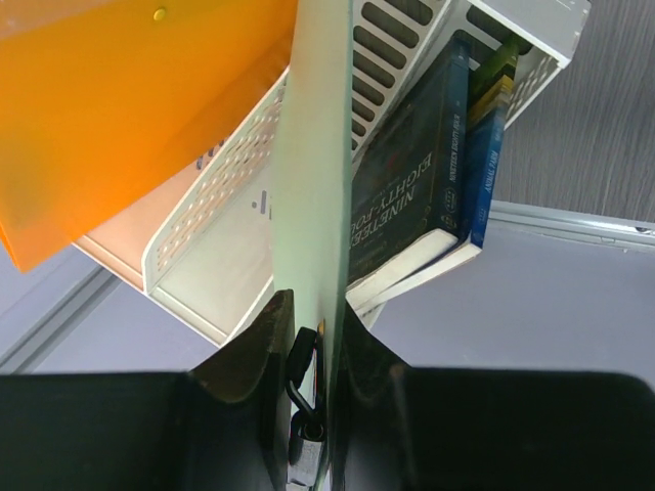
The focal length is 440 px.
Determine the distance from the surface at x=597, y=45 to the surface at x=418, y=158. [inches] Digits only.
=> 6.4
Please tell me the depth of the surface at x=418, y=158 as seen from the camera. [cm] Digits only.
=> 32.1
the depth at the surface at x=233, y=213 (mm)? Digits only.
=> 435
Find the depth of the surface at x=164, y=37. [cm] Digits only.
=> 26.2
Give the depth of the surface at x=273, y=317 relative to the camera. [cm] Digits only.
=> 11.5
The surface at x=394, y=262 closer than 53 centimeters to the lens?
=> yes
